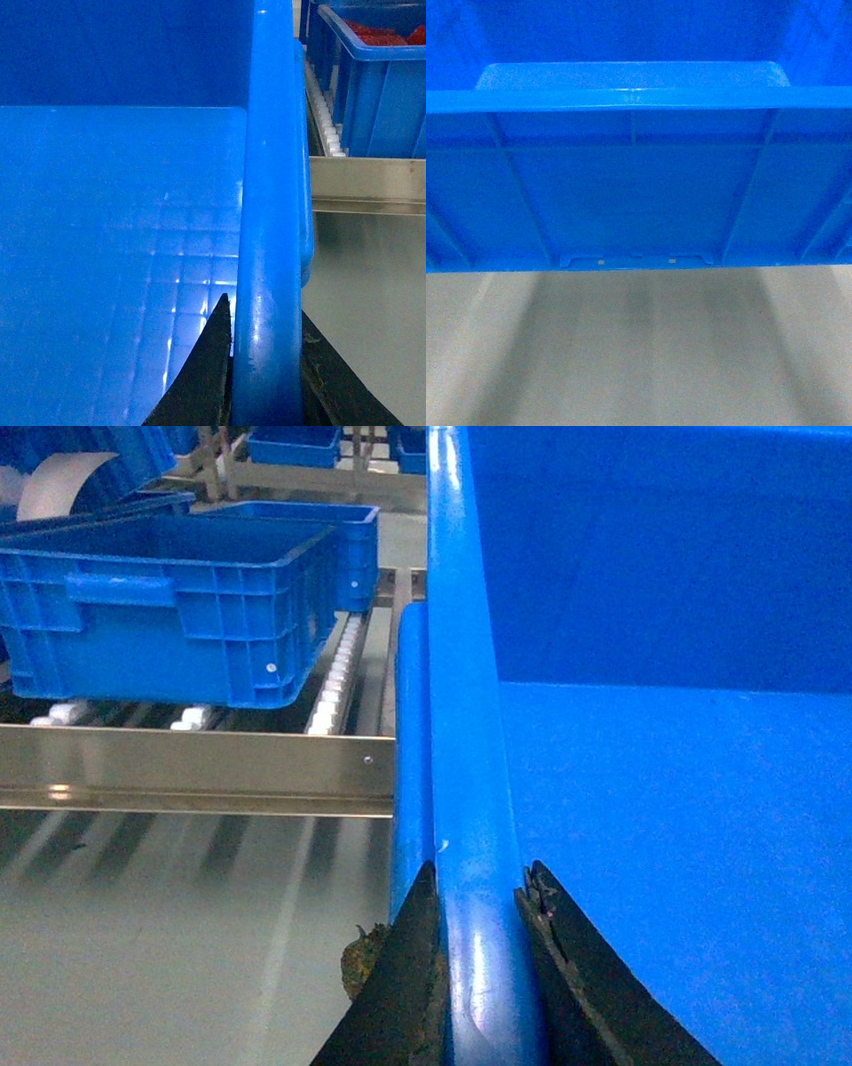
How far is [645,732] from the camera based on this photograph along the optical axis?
323 mm

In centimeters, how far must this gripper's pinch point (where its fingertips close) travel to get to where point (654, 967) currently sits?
18.2

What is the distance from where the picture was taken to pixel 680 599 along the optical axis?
0.306m

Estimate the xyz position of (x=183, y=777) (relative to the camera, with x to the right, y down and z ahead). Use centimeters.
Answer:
(-28.7, 2.3, 60.4)

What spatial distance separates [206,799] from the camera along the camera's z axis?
0.632 m

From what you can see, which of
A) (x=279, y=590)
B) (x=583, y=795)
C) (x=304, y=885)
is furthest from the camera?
(x=304, y=885)

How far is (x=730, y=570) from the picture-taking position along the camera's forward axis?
291 mm

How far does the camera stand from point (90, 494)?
93.0 cm

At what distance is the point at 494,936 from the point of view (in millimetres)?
85

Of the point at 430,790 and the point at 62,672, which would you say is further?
the point at 62,672

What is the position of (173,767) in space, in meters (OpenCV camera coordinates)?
(-0.294, 0.012, 0.594)

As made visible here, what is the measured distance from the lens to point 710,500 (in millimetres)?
250

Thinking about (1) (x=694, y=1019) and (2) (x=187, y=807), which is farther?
(2) (x=187, y=807)

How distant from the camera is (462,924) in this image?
0.086m

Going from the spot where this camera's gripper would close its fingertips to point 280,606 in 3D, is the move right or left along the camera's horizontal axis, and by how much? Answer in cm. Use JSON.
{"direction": "left", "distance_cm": 18.0}

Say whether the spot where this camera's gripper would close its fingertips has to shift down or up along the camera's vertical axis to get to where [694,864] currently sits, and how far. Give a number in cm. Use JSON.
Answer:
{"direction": "down", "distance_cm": 3.2}

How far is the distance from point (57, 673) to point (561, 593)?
556mm

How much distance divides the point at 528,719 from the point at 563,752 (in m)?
0.031

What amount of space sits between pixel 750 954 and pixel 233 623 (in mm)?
531

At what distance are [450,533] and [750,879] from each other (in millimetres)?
233

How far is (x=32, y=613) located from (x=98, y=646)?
6.5 cm

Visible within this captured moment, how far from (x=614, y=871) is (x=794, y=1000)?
0.097 meters

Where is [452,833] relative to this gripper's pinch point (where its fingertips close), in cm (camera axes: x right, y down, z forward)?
(-0.6, -0.9, -0.2)

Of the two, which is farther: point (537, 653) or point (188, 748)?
point (188, 748)

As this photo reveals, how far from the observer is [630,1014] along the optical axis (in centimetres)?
6.5

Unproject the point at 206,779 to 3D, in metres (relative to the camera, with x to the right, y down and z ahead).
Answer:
(-0.262, 0.025, 0.606)

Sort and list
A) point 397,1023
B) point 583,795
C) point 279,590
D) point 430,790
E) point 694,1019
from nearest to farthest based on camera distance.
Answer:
point 397,1023 < point 430,790 < point 694,1019 < point 583,795 < point 279,590
